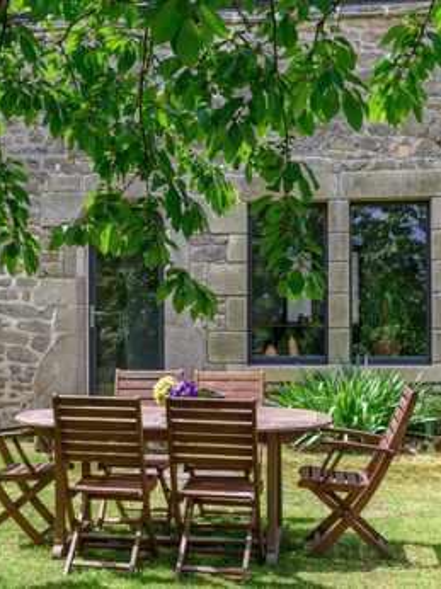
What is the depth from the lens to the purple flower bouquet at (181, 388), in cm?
616.6
